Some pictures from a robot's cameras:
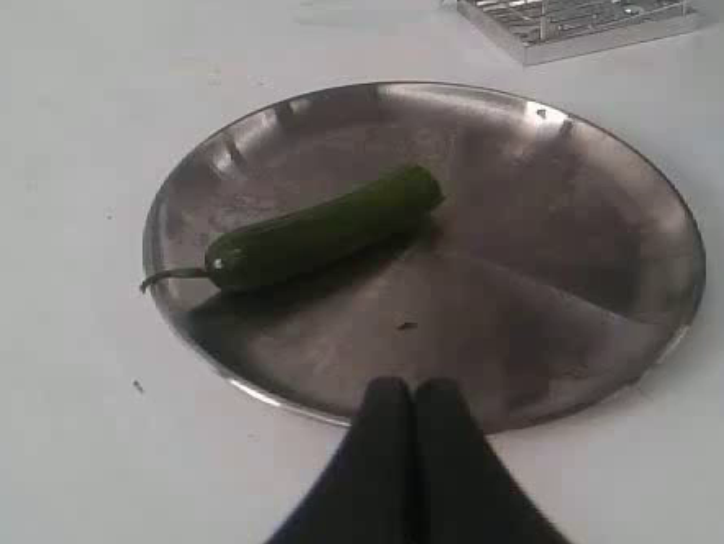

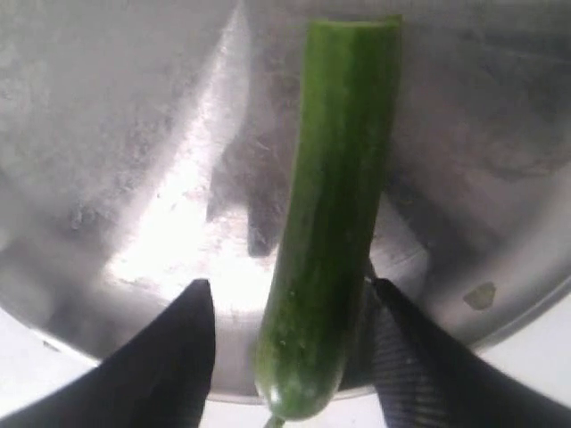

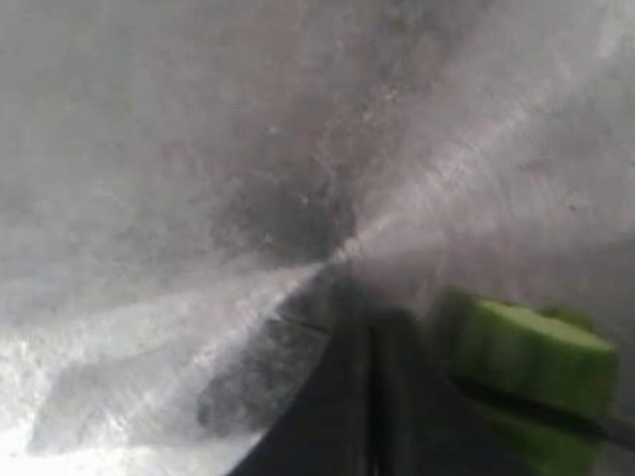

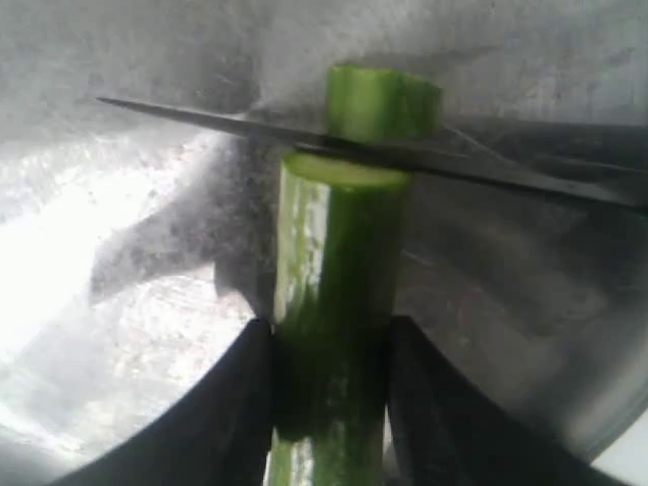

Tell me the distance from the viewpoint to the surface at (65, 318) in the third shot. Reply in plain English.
Roughly 13.5cm from the viewpoint.

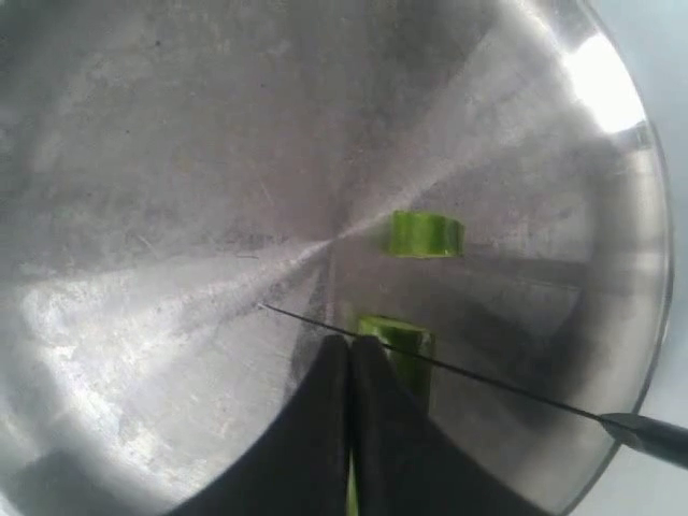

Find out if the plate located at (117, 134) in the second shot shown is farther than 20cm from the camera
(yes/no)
No.

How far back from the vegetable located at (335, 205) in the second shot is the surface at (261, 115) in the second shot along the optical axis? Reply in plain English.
Around 4.5cm, I think.

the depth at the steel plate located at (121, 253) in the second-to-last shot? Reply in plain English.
The depth is 12.9cm.

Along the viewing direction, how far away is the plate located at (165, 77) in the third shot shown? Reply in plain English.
Roughly 13.5cm from the viewpoint.

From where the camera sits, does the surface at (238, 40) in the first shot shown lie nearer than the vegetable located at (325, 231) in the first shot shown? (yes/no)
No.

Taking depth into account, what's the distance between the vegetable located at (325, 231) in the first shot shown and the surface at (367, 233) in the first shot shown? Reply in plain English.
Somewhere around 2.1cm.

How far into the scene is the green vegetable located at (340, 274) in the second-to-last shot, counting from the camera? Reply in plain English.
Approximately 9.3cm.

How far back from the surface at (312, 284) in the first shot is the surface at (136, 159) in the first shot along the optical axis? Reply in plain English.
Around 8.2cm, I think.

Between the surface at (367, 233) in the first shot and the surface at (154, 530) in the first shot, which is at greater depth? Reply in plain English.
The surface at (367, 233) in the first shot is further.

